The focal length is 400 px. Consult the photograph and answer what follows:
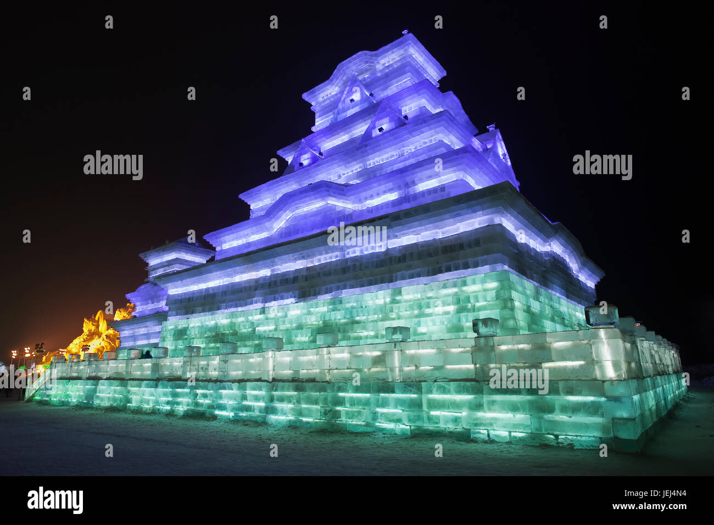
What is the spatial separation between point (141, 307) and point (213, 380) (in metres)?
27.4

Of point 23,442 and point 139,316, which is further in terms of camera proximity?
point 139,316

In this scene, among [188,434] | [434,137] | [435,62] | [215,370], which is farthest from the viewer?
[435,62]

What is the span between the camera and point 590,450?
7535mm

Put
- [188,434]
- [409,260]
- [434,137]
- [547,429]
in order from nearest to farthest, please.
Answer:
[547,429] → [188,434] → [409,260] → [434,137]

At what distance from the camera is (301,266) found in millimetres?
20328

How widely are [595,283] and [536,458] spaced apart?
24343 millimetres

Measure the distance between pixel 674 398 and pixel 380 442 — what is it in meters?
14.0

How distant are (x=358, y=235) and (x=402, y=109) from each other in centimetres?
1080

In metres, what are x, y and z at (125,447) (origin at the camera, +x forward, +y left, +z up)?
(8.33, 4.88, -3.90)

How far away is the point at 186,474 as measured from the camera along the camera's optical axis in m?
5.97

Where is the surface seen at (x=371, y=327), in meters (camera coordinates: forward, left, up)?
(16.92, -0.60, -2.79)

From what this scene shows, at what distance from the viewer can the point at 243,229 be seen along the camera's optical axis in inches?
973

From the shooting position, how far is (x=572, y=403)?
26.2ft

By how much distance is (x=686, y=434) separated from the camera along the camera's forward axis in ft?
30.5

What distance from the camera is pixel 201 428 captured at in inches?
456

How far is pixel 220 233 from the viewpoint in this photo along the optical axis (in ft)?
84.9

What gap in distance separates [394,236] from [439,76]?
17.7 meters

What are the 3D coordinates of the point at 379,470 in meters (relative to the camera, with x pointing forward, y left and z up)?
(6.26, -0.36, -3.30)

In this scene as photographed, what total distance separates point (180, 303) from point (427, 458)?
2246 centimetres

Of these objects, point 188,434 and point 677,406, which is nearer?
point 188,434

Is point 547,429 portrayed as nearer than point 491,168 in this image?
Yes

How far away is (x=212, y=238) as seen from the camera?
26484 millimetres
